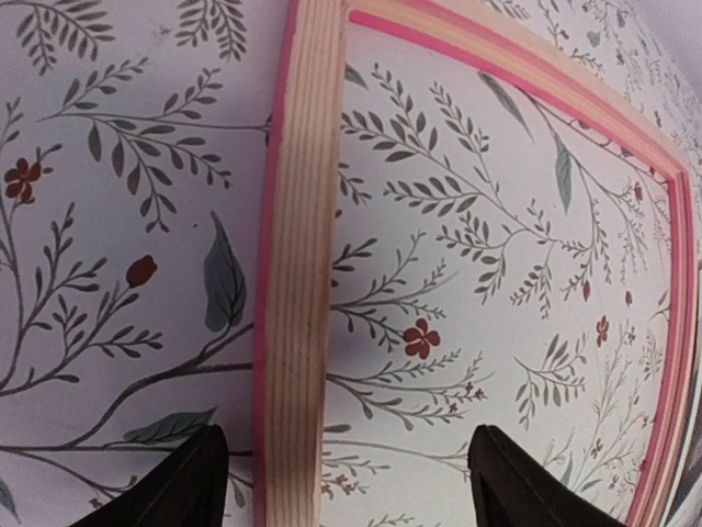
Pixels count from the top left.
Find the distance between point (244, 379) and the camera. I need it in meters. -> It's about 0.103 m away.
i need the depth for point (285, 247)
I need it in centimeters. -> Roughly 10.3 cm.
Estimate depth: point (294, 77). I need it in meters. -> About 0.107 m.
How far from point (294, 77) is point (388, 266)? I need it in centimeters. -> Roughly 6.8 cm.
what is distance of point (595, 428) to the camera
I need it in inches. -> 6.9 in from the camera.
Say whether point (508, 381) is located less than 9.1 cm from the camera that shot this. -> nope
